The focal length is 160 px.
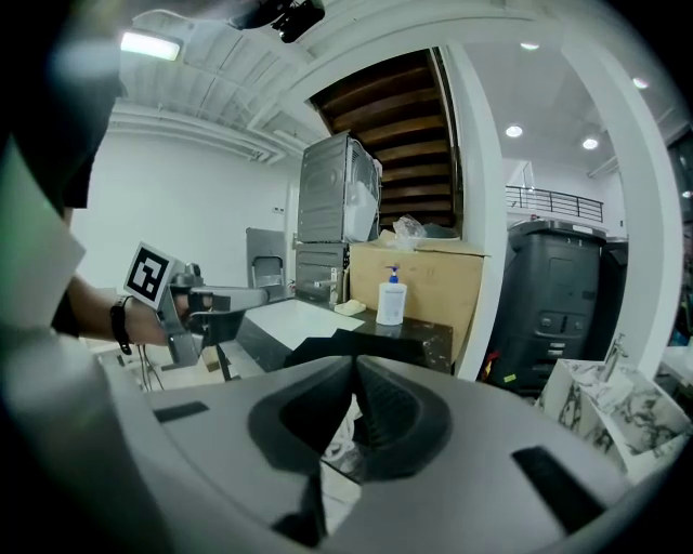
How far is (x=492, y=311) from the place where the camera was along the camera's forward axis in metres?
0.580

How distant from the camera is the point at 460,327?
509 mm

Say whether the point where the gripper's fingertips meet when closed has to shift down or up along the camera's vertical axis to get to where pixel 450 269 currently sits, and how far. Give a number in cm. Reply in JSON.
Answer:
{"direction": "up", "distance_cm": 6.8}

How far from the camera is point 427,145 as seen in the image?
4.674 feet

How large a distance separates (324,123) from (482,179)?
189.8 cm

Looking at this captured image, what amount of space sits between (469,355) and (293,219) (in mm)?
3095

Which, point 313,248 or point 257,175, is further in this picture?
point 257,175

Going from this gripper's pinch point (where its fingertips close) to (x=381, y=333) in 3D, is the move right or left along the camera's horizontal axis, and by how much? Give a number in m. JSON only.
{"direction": "right", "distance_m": 0.099}

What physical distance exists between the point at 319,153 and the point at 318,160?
2.72 inches

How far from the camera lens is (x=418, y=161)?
1.670 metres

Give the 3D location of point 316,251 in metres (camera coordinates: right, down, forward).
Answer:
(-0.266, -0.173, 1.206)

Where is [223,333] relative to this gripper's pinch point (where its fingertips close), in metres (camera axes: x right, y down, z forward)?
(-0.175, 0.031, 0.082)

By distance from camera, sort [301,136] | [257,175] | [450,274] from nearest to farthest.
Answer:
[450,274] < [301,136] < [257,175]

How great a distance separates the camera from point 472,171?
87.8 centimetres

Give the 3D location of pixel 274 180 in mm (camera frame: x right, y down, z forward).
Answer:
(-1345, -1640, 2446)

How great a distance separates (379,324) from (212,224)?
96.36 inches

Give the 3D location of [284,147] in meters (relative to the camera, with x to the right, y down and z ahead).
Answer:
(-1.031, -1.932, 2.009)

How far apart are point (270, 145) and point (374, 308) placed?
267.0cm

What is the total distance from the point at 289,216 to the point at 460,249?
2.875m

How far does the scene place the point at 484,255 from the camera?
0.426 m

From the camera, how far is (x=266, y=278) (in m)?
2.397

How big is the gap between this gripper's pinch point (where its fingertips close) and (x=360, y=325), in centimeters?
45.6

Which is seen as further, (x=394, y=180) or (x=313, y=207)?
(x=394, y=180)

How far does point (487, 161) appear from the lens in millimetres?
525

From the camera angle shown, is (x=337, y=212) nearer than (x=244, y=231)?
Yes

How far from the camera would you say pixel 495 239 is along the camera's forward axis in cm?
55.7

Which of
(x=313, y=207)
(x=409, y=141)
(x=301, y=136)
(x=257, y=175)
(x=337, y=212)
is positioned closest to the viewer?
(x=337, y=212)
